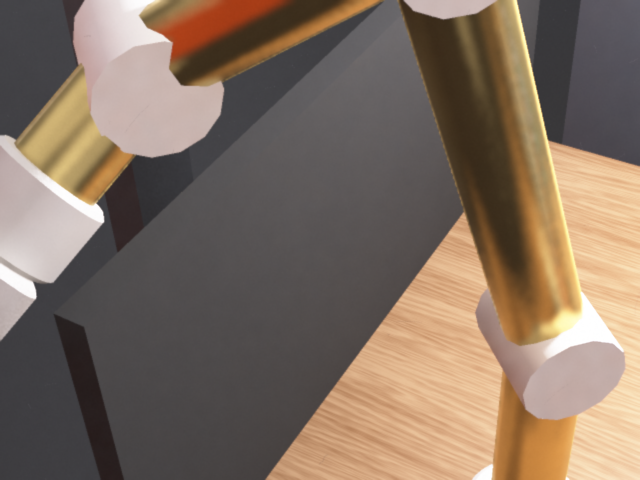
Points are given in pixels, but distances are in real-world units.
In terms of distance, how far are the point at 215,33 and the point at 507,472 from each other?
0.358 meters

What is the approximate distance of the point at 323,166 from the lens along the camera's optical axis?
28.44 inches

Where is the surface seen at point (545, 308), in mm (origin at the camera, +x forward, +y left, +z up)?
(573, -120, -36)

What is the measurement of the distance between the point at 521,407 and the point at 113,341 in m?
0.244

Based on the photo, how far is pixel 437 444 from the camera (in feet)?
2.692

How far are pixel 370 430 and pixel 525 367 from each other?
261 mm

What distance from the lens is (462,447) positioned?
2.682 ft

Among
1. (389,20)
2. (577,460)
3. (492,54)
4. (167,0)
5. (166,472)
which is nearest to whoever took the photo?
(492,54)

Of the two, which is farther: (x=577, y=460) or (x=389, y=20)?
(x=577, y=460)

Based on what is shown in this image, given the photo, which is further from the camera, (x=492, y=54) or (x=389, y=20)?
(x=389, y=20)

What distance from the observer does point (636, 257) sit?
3.180ft

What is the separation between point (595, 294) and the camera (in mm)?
936

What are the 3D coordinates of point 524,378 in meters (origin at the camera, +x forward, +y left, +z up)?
(0.596, -0.113, -0.076)

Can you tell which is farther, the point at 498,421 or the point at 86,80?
the point at 498,421

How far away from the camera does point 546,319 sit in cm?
58.0

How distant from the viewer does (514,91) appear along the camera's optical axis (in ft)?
1.559

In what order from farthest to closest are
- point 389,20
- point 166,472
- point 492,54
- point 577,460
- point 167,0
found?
point 577,460 → point 389,20 → point 166,472 → point 167,0 → point 492,54

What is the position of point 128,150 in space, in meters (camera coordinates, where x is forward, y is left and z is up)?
(0.516, 0.092, 0.043)

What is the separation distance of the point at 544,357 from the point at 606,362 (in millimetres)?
41

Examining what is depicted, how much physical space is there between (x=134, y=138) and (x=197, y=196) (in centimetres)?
10.3

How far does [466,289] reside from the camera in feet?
3.107

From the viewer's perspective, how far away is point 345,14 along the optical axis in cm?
45.8

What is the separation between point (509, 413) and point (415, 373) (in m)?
0.225
